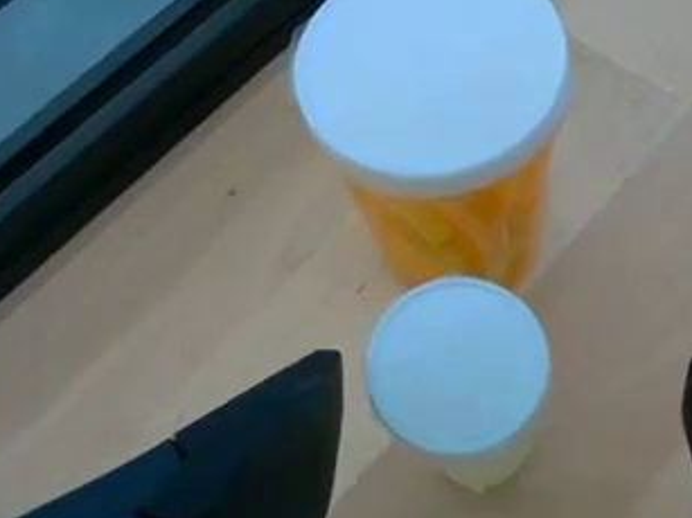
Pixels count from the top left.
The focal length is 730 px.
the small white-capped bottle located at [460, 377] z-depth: 4 inches.
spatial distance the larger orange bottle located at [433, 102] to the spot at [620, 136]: 3 inches.
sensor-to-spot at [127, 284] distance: 8 inches.
